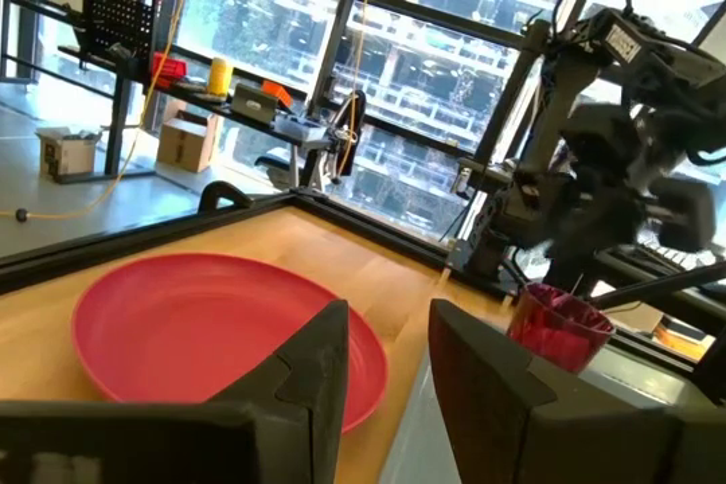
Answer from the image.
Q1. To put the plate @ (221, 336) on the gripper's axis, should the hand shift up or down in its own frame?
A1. down

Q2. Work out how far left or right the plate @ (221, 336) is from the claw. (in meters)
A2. 0.119 meters left

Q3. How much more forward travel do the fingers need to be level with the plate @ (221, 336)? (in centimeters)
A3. 23.1 centimeters

